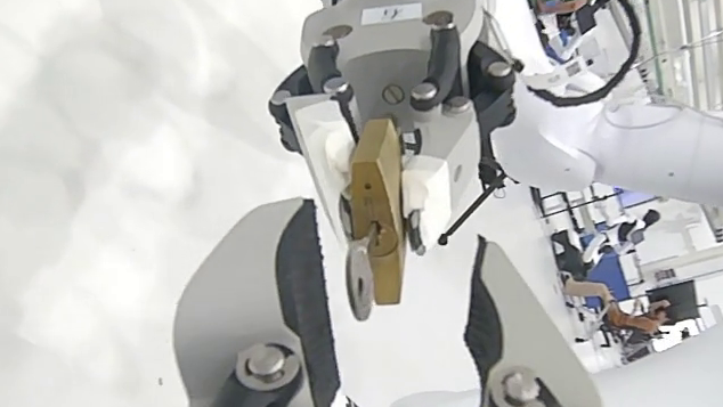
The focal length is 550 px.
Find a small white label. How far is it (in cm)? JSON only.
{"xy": [396, 13], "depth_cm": 21.0}
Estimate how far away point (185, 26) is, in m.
0.395
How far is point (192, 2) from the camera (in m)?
0.411
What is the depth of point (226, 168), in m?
0.395
